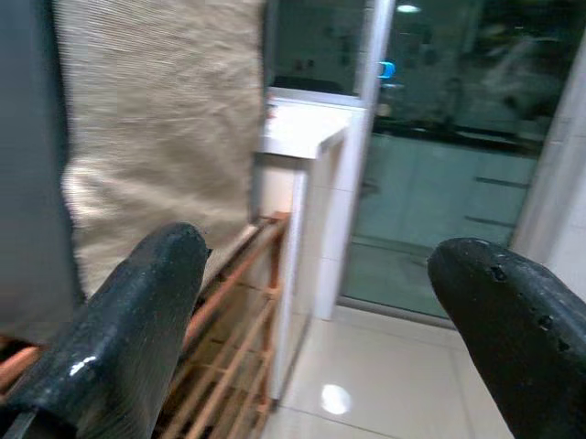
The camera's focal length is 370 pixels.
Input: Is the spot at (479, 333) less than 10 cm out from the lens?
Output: Yes
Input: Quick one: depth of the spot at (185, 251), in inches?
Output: 3 in
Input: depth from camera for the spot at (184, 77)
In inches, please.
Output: 13 in
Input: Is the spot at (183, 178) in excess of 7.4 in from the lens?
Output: Yes
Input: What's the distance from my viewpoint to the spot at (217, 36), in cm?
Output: 37 cm
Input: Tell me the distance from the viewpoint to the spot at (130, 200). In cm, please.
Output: 28 cm
